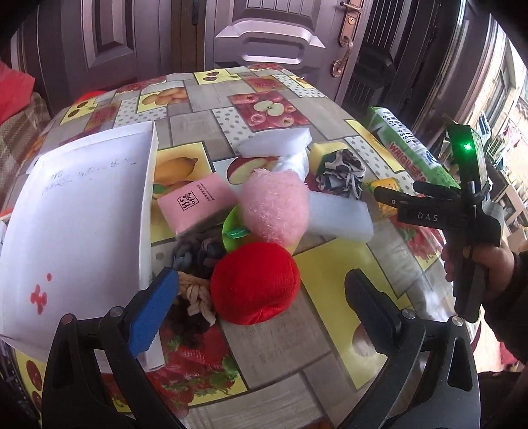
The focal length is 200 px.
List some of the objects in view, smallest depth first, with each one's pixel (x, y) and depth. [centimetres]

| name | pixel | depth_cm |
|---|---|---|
| red plush ball | [256, 282] | 11.8 |
| beige braided hair tie | [196, 290] | 13.6 |
| pink fuzzy ball | [273, 206] | 14.7 |
| pink tissue pack | [186, 207] | 18.4 |
| white foam block | [329, 214] | 21.3 |
| white foam block | [283, 142] | 23.6 |
| green Wrigley's box | [417, 160] | 43.6 |

